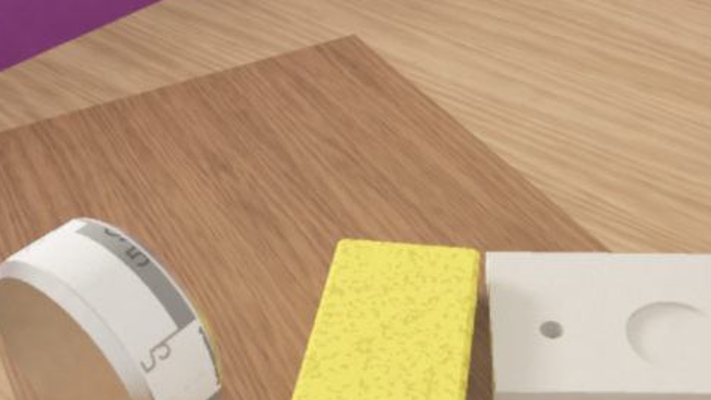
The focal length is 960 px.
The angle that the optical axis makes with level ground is 37°.
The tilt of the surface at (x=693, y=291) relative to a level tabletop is 0°.
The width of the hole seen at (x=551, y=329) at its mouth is 1.0 cm.
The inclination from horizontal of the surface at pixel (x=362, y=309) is 0°.
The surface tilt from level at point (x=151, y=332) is 50°.
